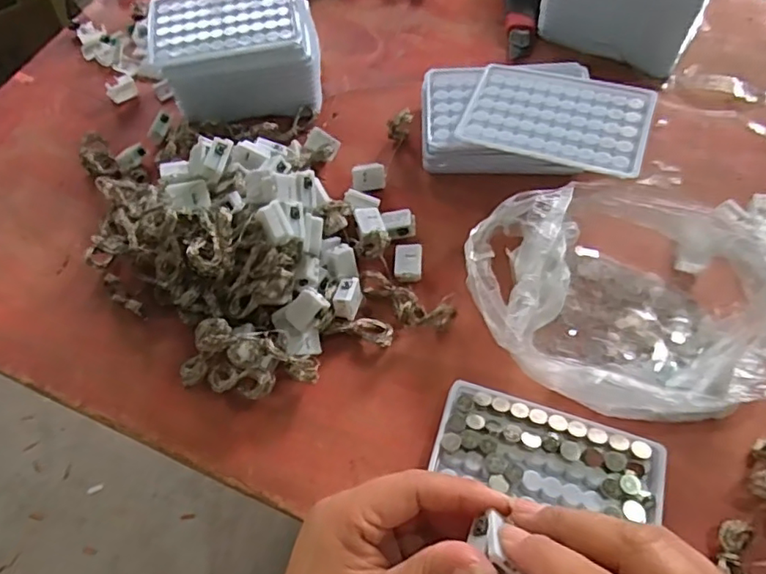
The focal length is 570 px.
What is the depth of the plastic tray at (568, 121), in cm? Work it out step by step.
Edge pixels: (468, 102), (648, 137)
Real size ~ 13.9 cm
Size in pixels = sqrt((648 - 468)**2 + (137 - 102)**2) = 183 px
Depth = focal length * real size / size in pixels = 570 * 13.9 / 183 = 43.3 cm
